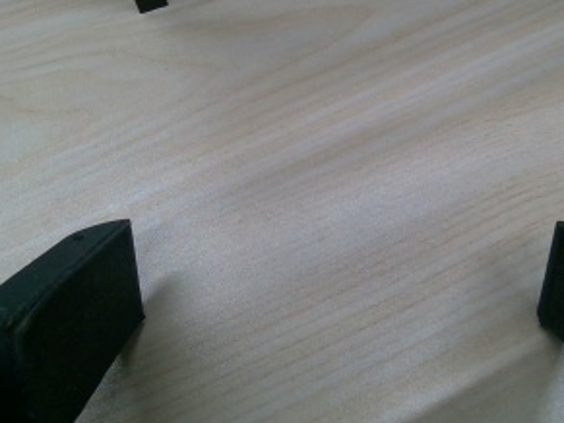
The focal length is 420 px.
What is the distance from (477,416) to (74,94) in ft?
0.568

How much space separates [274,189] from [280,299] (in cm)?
3.8

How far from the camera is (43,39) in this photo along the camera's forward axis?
0.585 feet

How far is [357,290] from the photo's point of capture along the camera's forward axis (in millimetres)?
124

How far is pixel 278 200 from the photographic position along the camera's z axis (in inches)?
5.48

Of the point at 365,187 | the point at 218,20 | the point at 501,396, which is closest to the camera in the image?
the point at 501,396

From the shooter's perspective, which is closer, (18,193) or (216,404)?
(216,404)

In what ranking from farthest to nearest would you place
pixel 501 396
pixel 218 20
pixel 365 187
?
pixel 218 20, pixel 365 187, pixel 501 396

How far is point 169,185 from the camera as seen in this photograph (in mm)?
143

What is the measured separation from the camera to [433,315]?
0.120m

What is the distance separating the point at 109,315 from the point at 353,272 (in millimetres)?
70

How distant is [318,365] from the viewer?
0.378 ft

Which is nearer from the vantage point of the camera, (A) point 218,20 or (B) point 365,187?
(B) point 365,187

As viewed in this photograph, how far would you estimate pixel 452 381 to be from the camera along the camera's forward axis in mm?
112

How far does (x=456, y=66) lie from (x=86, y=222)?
14.8 centimetres

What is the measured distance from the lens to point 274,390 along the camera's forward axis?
0.113 metres

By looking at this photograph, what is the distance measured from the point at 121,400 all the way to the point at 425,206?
0.336 feet

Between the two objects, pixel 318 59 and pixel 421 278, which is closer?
pixel 421 278

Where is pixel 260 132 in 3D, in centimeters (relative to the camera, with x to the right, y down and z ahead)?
(-0.7, -2.8, 15.2)

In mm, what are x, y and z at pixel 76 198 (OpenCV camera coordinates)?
(-68, -4, 142)

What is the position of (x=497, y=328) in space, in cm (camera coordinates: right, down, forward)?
(6.2, 3.4, 11.8)

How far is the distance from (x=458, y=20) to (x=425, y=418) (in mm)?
157

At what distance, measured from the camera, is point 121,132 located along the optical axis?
154 mm
